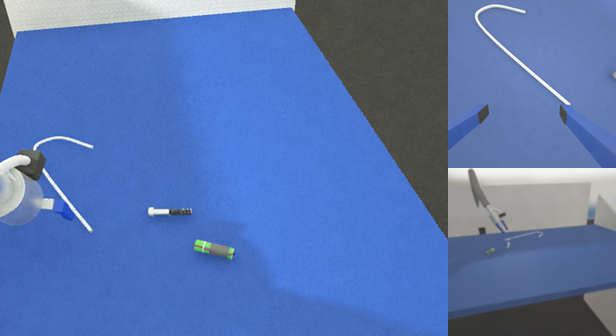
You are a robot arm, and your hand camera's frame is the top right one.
Of the spot at column 580, row 149 and the spot at column 472, row 63, the one nearer the lens is the spot at column 580, row 149.
In camera coordinates, the spot at column 530, row 32 has a depth of 7.6 in.
The estimated depth of the spot at column 567, row 163 from the camera is 4.6 in.
Of the spot at column 474, row 48 and the spot at column 586, row 103, the one in front from the camera's view is the spot at column 586, row 103.
The distance from the camera to the spot at column 500, row 36 is 7.4 in.
